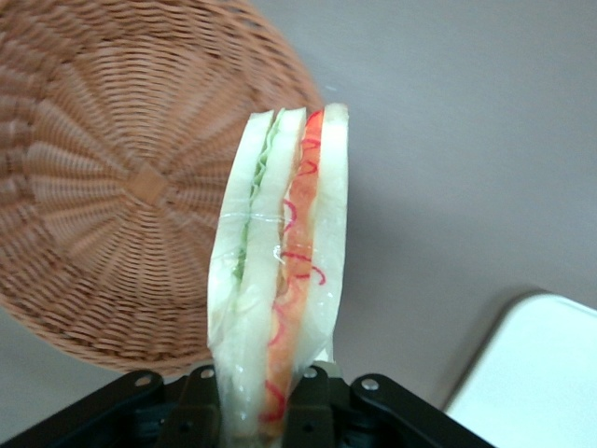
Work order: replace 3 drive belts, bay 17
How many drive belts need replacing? 3 drive belts
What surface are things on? A plain grey surface
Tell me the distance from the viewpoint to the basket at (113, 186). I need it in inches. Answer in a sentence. It's about 11.6 inches away.
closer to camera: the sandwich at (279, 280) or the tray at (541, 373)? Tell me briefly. Closer: the sandwich
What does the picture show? A black gripper holds a plastic-wrapped sandwich above a grey surface, with a round woven basket and a white rounded-corner object nearby.
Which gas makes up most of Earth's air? Nitrogen
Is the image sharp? No, it looks somewhat soft and blurry.
